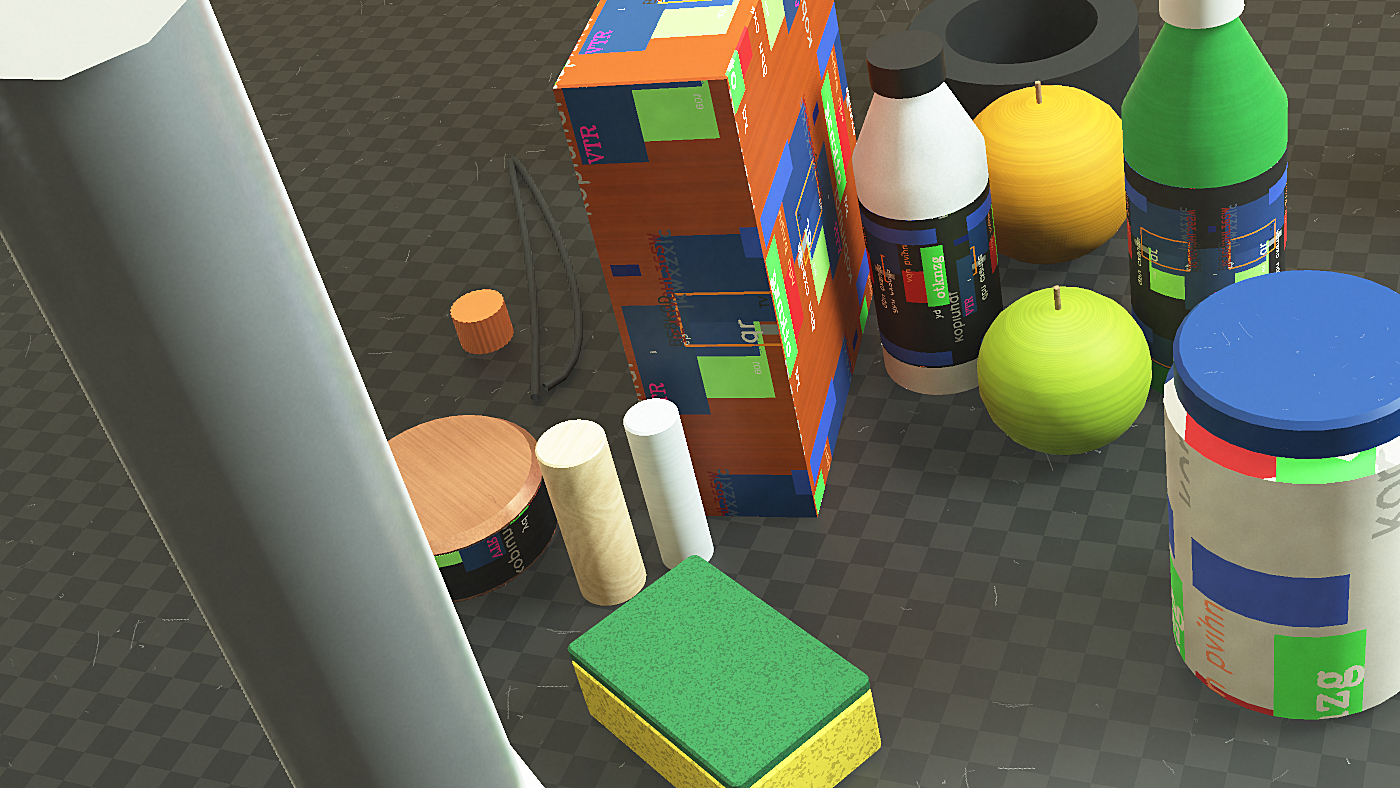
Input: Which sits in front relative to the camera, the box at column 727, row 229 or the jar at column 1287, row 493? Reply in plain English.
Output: In the comparison between the box at column 727, row 229 and the jar at column 1287, row 493, the closer to the camera is the jar.
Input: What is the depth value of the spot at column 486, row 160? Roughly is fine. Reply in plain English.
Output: The image puts the spot at column 486, row 160 at a depth of 101 centimeters.
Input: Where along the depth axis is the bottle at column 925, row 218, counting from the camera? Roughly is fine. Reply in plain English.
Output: The camera sees the bottle at column 925, row 218 at a depth of 72 centimeters.
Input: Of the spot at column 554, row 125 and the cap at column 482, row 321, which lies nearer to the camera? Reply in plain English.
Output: Of the two, the spot at column 554, row 125 and the cap at column 482, row 321, the one nearest the camera is the cap at column 482, row 321.
